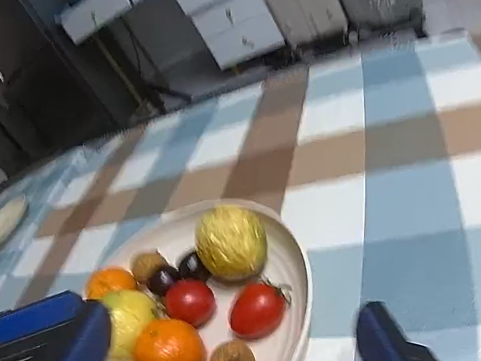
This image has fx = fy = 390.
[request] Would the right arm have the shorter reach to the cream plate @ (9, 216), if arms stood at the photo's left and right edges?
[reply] no
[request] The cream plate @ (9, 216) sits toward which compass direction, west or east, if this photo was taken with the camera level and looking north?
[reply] west
